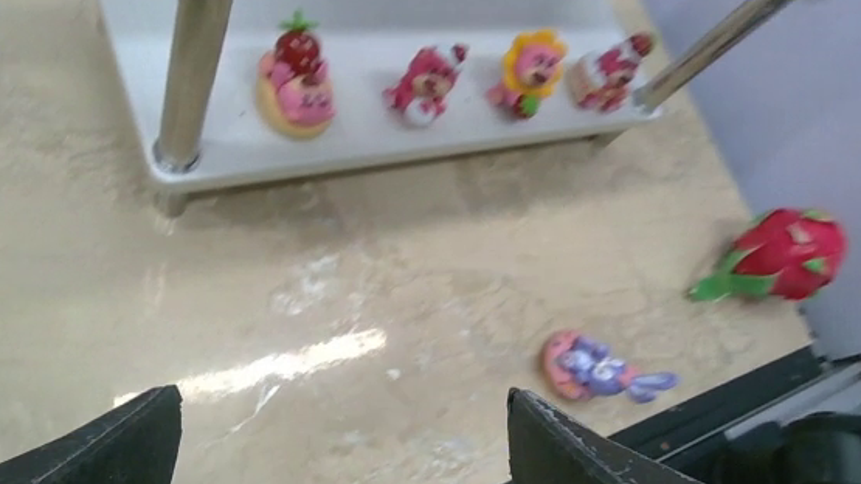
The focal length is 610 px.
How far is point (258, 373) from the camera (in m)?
0.431
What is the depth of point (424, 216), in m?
0.533
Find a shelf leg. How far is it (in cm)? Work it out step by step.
Location: (207, 20)
Edge pixels: (172, 44), (220, 51)
Size in the image = sqrt((220 - 172)**2 + (51 - 44)**2) = 49 px
Real size ~ 2.3 cm
Distance from the camera = focal length * real size / size in the image = 610 * 2.3 / 49 = 28.6 cm
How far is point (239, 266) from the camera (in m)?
0.453
